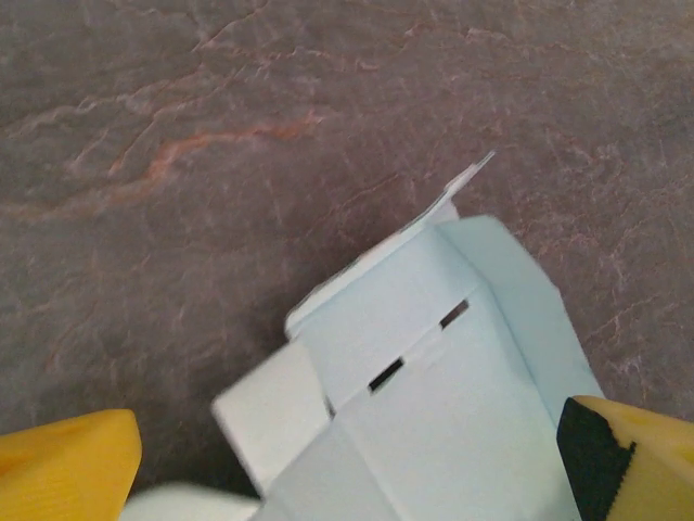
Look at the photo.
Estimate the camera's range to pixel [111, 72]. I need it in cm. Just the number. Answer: 17.9
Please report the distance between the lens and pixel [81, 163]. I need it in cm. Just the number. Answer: 16.8
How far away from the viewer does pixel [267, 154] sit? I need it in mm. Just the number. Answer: 202
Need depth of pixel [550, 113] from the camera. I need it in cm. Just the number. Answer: 29.9
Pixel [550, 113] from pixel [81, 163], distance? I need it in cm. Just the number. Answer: 29.0
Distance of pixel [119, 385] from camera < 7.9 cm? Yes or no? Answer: no
